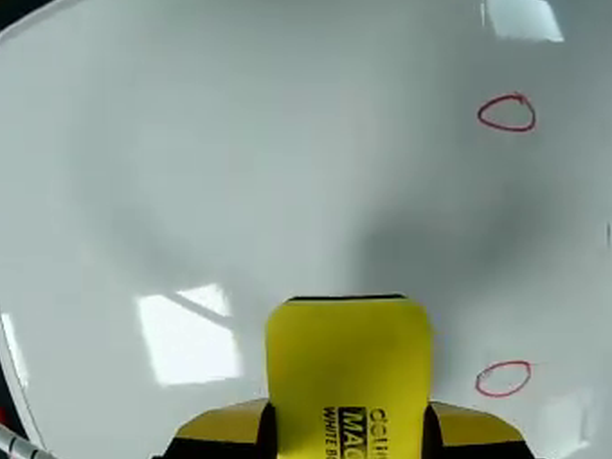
the point at (272, 355) distance from viewpoint: 9.9 cm
sensor-to-point at (411, 242) distance: 20.0 cm
the point at (589, 36) / the point at (551, 139) distance: 9.9 cm
the point at (580, 202) range from camera: 19.4 cm
depth at the point at (551, 139): 19.4 cm
the point at (225, 418) distance from viewpoint: 8.9 cm
line length the point at (272, 355) to the point at (411, 242): 12.4 cm
the point at (580, 202) to the point at (225, 418) straight line: 23.0 cm
